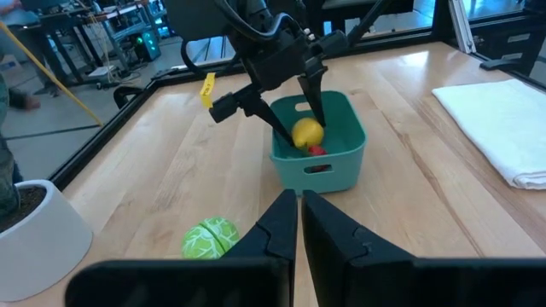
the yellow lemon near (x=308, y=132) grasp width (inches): 1.5
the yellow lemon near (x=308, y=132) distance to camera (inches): 13.7
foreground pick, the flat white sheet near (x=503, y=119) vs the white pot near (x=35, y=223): white pot
